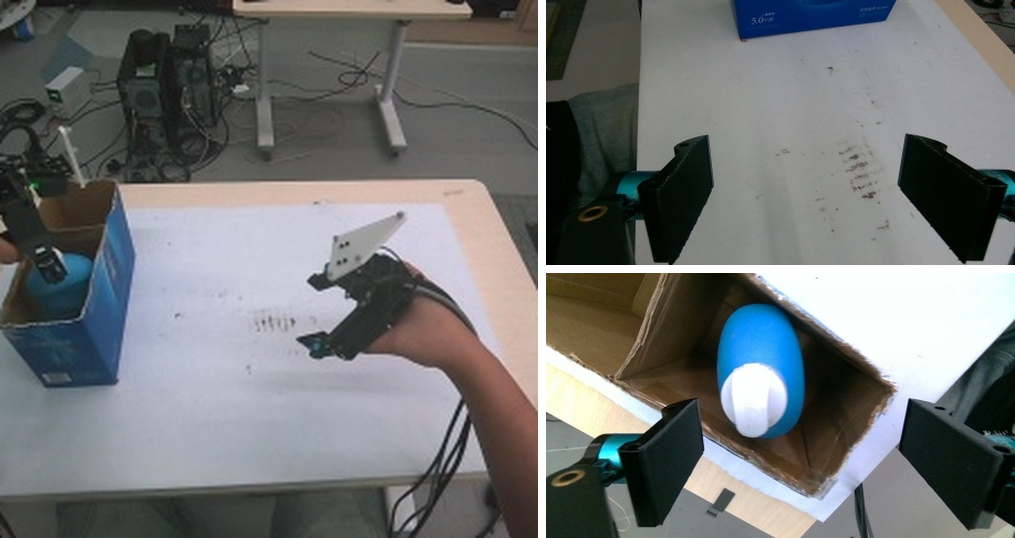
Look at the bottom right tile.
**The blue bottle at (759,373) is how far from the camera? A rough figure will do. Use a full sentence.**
Relative to the camera, the blue bottle at (759,373) sits at a depth of 11 centimeters.

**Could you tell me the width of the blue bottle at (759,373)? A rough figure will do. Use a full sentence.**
The width of the blue bottle at (759,373) is 5 centimeters.

